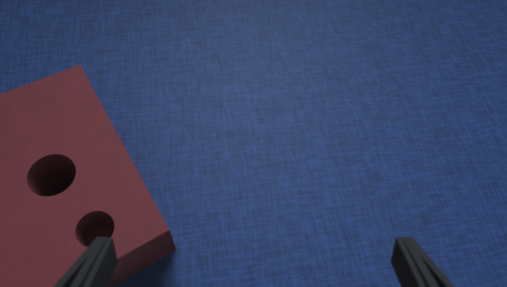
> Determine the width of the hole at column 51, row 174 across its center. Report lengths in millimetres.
24
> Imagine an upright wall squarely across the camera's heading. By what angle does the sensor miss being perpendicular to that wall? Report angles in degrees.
29
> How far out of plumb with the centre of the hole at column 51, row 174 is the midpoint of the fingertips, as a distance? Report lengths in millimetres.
111
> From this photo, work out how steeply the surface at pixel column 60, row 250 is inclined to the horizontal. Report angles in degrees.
0
